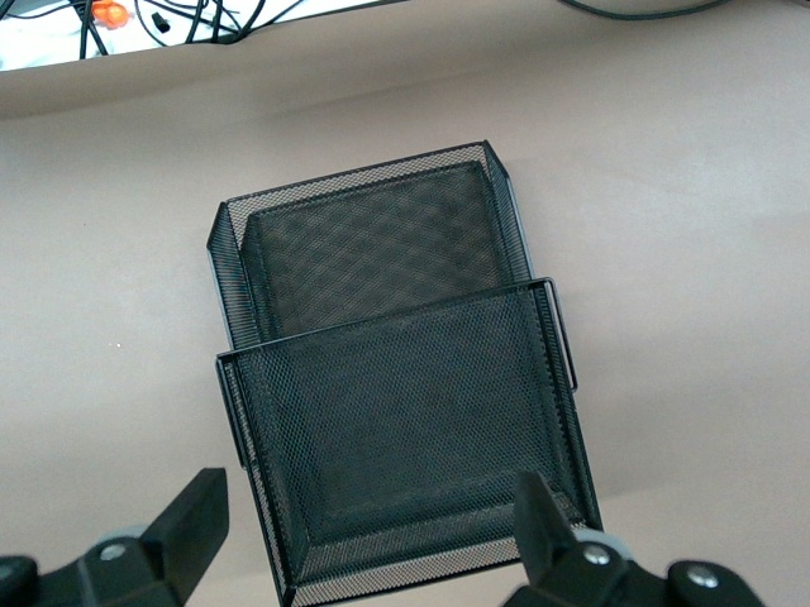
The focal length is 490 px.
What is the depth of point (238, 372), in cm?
37.1
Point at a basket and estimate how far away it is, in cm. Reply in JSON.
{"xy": [395, 464], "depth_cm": 49.1}
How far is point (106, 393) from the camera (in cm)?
51.1
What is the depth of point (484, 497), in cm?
47.0
